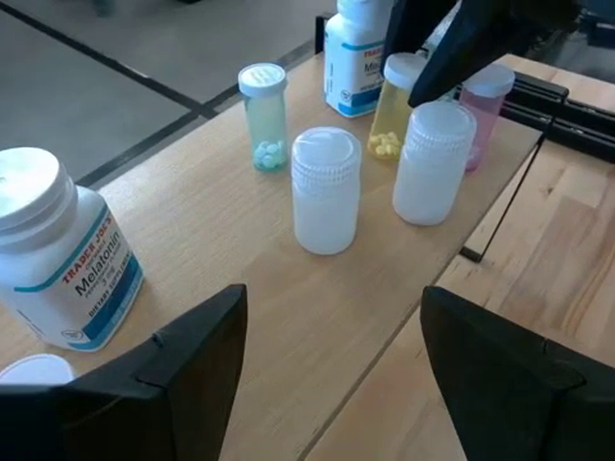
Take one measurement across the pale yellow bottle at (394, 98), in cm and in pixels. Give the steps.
Actual size ≈ 6.4 cm
Edge pixels: (378, 158), (408, 53)
Size in the image = √((408 - 378)² + (158 - 53)²) = 109 px
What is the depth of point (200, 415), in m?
0.07
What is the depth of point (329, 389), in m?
0.17
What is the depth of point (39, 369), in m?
0.12
